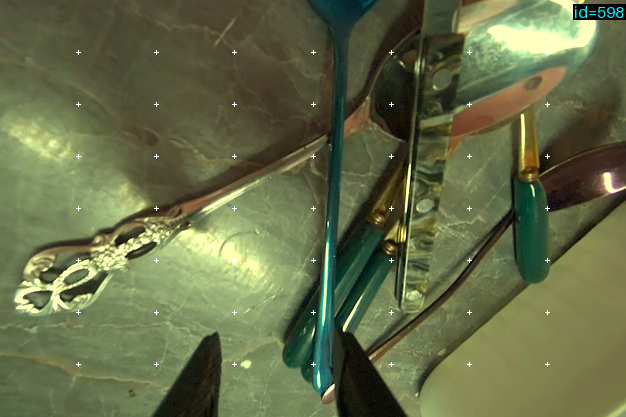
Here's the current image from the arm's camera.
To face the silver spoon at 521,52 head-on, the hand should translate 7.7 centimeters right and 8.0 centimeters up.
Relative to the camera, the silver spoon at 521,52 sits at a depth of 9.4 centimeters.
